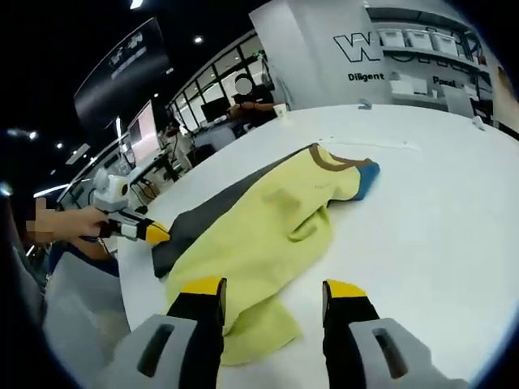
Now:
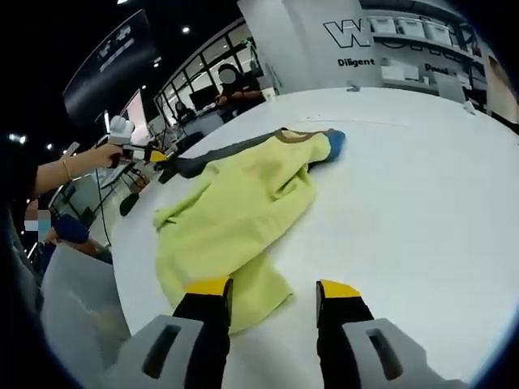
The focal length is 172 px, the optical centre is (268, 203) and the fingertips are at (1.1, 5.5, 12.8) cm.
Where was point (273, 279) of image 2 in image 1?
[283, 318]
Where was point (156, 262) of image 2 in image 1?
[166, 287]
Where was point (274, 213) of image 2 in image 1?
[289, 252]
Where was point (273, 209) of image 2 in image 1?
[289, 248]
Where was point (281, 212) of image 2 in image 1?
[297, 252]
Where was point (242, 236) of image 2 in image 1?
[254, 273]
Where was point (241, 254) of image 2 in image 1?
[252, 294]
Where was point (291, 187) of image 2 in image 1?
[308, 229]
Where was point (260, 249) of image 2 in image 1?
[273, 291]
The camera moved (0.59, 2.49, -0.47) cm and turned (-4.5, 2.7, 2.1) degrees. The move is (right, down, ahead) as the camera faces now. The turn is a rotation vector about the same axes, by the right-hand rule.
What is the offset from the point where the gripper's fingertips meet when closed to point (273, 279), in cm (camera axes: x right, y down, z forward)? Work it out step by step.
In image 1: (283, 318)
Lens distortion: too large to triangulate
Estimated depth ≈ 14.2 cm
Right of the camera ≈ 0.5 cm
Down from the camera ≈ 6.7 cm
Offset = (right, down, depth) − fingertips = (0.5, 6.7, 14.2) − (1.1, 5.5, 12.8) = (-0.6, 1.2, 1.4) cm
If I closed now, would that point be between the fingertips? maybe
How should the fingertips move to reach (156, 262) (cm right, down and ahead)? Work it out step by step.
In image 1: (166, 287)
Lens distortion: too large to triangulate
Estimated depth ≈ 19.8 cm
Right of the camera ≈ -16.1 cm
Down from the camera ≈ 8.6 cm
Offset = (right, down, depth) − fingertips = (-16.1, 8.6, 19.8) − (1.1, 5.5, 12.8) = (-17.2, 3.1, 7.0) cm
If I closed now, would that point be between the fingertips? no
